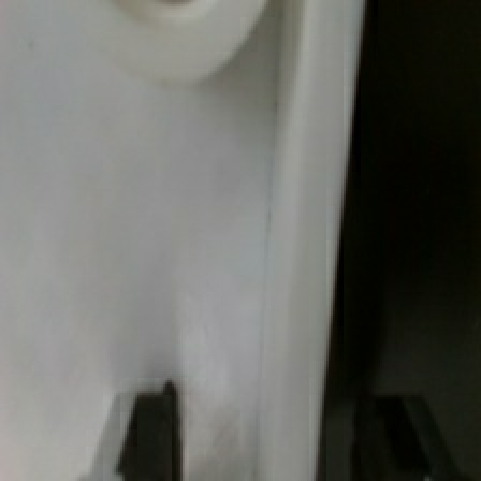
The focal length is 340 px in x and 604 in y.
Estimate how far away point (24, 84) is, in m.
0.066
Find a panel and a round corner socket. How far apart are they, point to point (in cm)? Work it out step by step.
Panel: pixel (151, 237), depth ~ 7.4 cm
Round corner socket: pixel (183, 31), depth ~ 4.4 cm
Difference in the image plane ~ 2.0 cm
Depth difference = 7.4 - 4.4 = 3.0 cm
Distance = sqrt(difference in the image plane**2 + depth difference**2) = sqrt(2.0**2 + 3.0**2) = 3.6 cm
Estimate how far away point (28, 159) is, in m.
0.069
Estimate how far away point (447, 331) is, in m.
0.087
